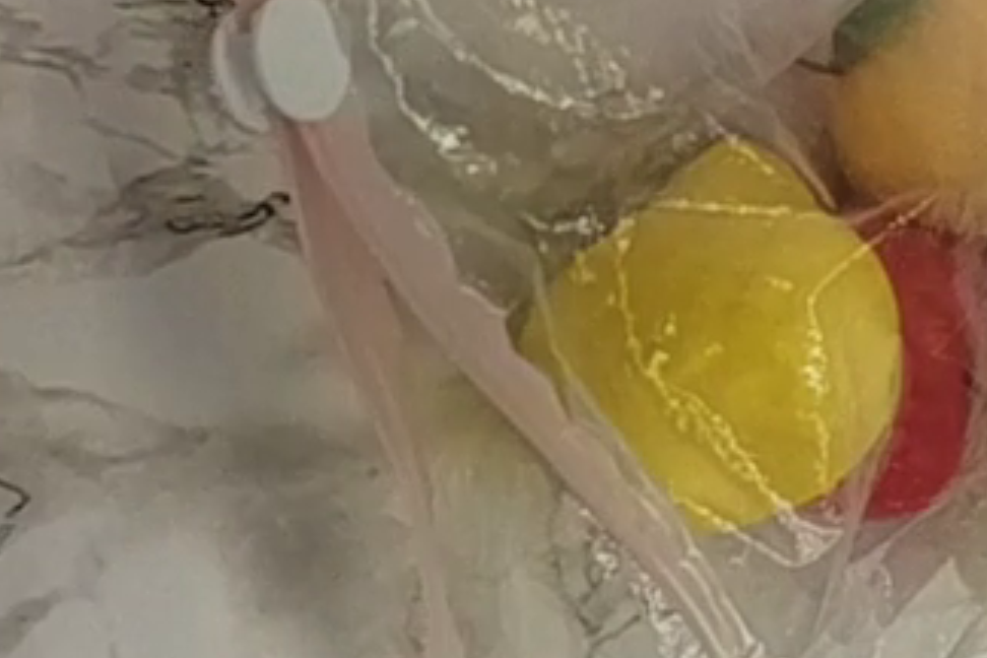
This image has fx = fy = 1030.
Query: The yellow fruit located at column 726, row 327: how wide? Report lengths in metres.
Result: approximately 0.064 m
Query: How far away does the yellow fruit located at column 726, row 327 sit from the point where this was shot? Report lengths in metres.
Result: approximately 0.176 m
